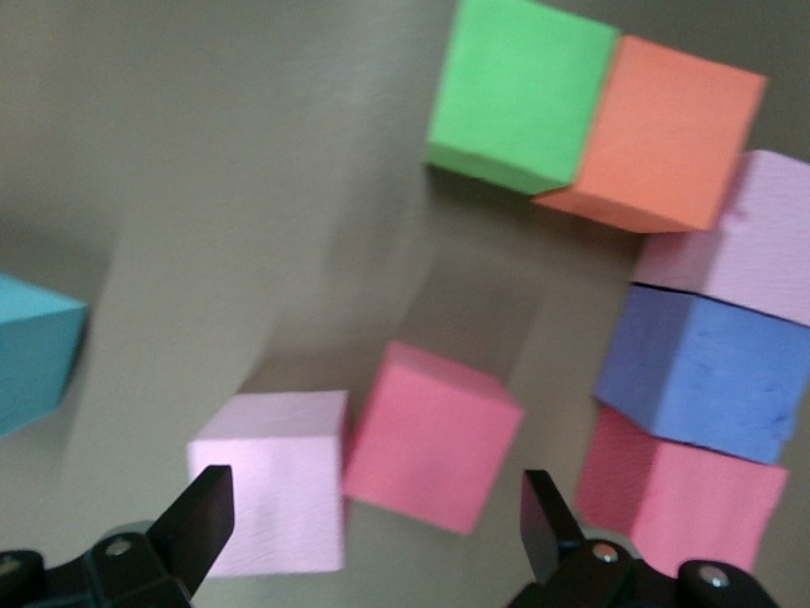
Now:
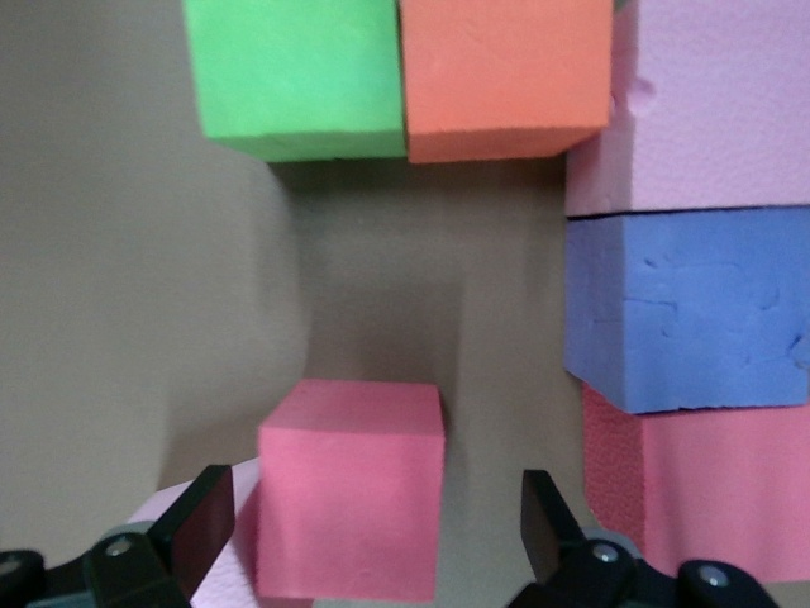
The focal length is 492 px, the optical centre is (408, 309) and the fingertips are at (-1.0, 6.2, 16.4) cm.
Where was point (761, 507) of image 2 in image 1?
[720, 529]
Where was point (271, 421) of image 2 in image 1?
[395, 362]
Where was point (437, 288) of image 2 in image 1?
[516, 302]
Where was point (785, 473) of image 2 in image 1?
[743, 509]
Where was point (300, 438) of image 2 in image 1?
[420, 381]
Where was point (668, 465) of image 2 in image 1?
[668, 481]
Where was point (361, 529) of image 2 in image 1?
[438, 463]
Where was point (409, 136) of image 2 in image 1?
[567, 190]
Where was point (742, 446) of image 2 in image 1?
[722, 482]
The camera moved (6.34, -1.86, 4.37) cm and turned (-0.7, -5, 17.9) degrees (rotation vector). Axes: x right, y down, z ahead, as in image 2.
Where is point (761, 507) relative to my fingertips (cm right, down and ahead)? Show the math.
In image 1: (720, 529)
Lens distortion: small
Corrected for the turn = (720, 529) rotated by (0.7, 5, -17.9) degrees = (839, 417)
Disparity in y = 417 - 507 = -90 px
Pixels from centre = 417 - 309 = 108 px
Depth = (focal length * move down - pixels from centre * move ahead) / disparity = (492 * (-1.86) - 108 * 4.37) / (-90) = (-915.12 - 471.96) / (-90) = -1387.08 / (-90) = 15.4 cm
Right of the camera ~ 11.2 cm
Down from the camera ~ 6.3 cm
From the fingertips = (right, down, depth) - fingertips = (11.2, 6.3, 15.4) - (-1.0, 6.2, 16.4) = (12.2, 0.1, -1.0) cm
Is that point where the fingertips would close? no
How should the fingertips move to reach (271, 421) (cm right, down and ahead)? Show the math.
In image 1: (395, 362)
Lens distortion: small
Corrected for the turn = (395, 362) rotated by (0.7, 5, -17.9) degrees = (453, 351)
Disparity in x = 453 - 271 = 182 px
Pixels from centre = 453 - 408 = 45 px
Depth = (focal length * move right - pixels from centre * move ahead) / disparity = (492 * 6.34 - 45 * 4.37) / 182 = (3119.28 - 196.65) / 182 = 2922.63 / 182 = 16.1 cm
Right of the camera = (x - centre x) * depth / focal length = (271 - 408) * 16.1 / 492 = -4.5 cm
Down from the camera = (y - centre y) * depth / focal length = (421 - 309) * 16.1 / 492 = 3.7 cm
From the fingertips = (right, down, depth) - fingertips = (-4.5, 3.7, 16.1) - (-1.0, 6.2, 16.4) = (-3.5, -2.5, -0.3) cm
Is that point where the fingertips would close? no
